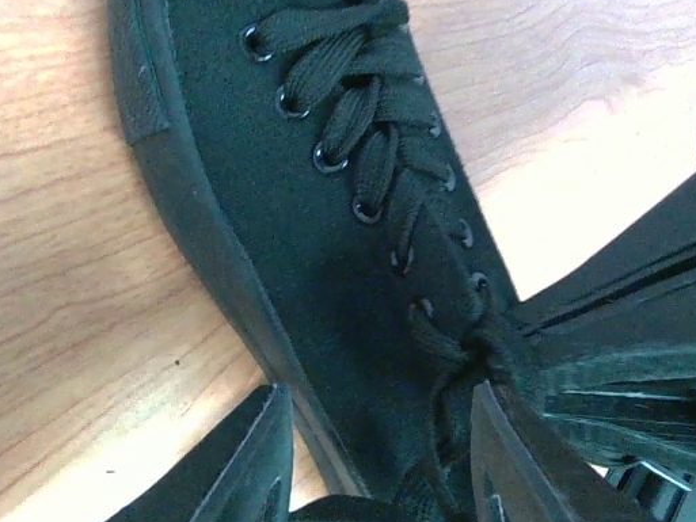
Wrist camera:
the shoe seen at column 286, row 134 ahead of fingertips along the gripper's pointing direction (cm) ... 5.9
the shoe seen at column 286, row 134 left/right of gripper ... left
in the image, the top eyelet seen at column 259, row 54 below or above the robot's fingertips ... above
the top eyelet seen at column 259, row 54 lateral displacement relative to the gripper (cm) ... left: 3.1
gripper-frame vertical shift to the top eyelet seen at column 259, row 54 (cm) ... up: 5.5
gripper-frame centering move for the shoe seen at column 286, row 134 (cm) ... left: 2.5 / up: 3.6
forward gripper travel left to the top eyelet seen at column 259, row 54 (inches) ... 2.5
